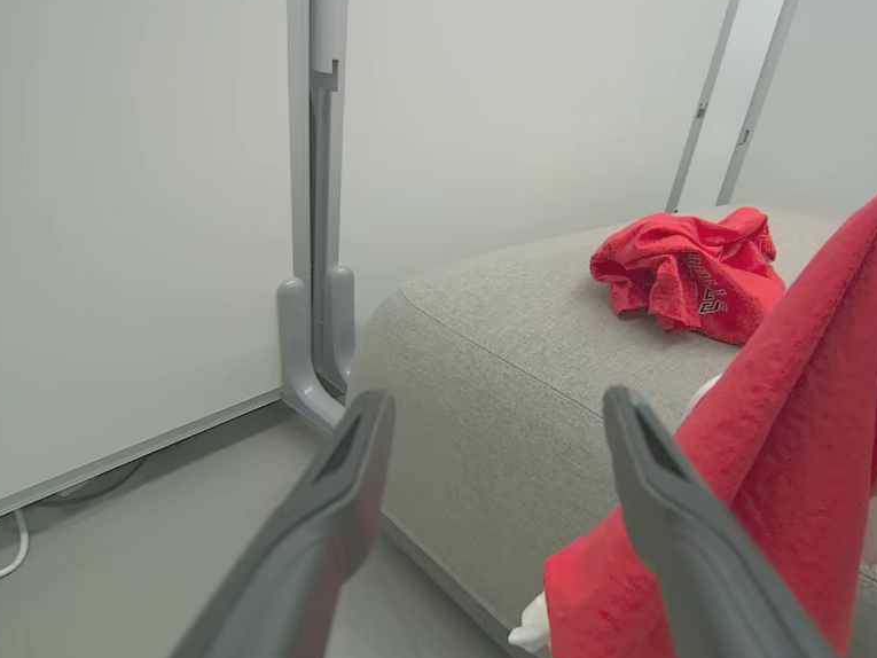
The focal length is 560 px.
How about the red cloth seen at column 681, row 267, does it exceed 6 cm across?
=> yes
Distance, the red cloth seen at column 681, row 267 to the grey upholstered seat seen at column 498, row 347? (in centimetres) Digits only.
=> 15.6
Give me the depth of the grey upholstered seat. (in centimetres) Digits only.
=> 45.1
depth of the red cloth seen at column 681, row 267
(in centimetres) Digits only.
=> 42.7
